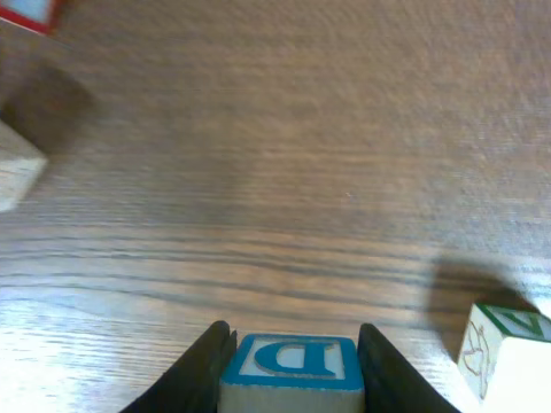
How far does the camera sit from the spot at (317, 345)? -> About 9.5 cm.
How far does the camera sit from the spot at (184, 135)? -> About 15.5 cm.
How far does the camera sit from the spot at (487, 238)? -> About 14.8 cm.
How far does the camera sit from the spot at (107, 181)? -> About 16.2 cm.
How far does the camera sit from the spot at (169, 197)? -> About 16.0 cm.
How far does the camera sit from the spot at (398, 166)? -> About 14.8 cm.
